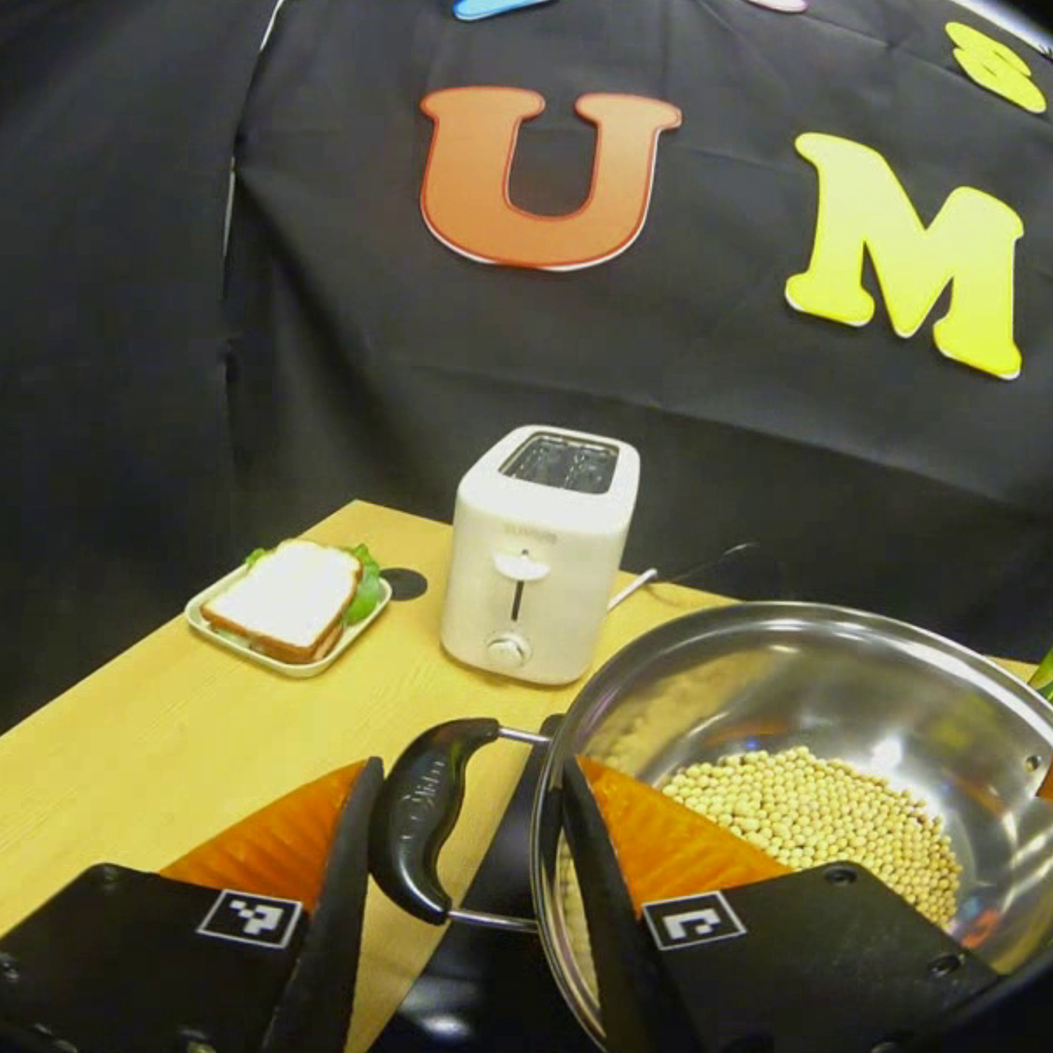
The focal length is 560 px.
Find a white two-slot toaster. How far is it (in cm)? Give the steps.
Location: (539, 555)
Endpoints: (453, 533), (618, 572)
Size in pixels = sqrt((618 - 453)**2 + (572 - 533)**2) = 170 px
Actual size ~ 11.7 cm
Depth = focal length * actual size / size in pixels = 560 * 11.7 / 170 = 38.5 cm
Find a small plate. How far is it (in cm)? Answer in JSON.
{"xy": [283, 668], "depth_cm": 37.1}
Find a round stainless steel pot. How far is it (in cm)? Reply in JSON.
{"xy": [862, 712], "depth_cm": 22.0}
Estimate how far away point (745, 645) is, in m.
0.223
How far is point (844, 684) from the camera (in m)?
0.225
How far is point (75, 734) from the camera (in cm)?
26.9
